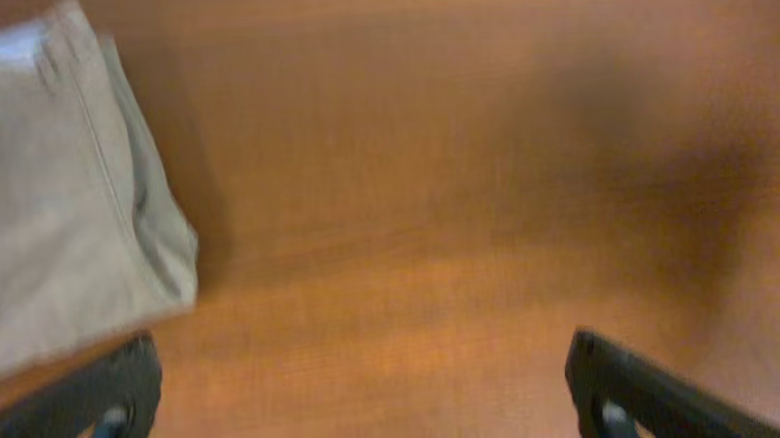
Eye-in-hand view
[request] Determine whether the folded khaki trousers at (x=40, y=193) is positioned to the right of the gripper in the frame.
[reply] No
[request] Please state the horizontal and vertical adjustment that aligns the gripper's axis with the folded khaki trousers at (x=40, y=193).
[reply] 21.1 centimeters to the left, 3.9 centimeters down
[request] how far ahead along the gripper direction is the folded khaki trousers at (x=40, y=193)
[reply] 17.4 centimeters
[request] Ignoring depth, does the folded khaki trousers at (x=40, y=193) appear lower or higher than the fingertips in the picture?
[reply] Higher
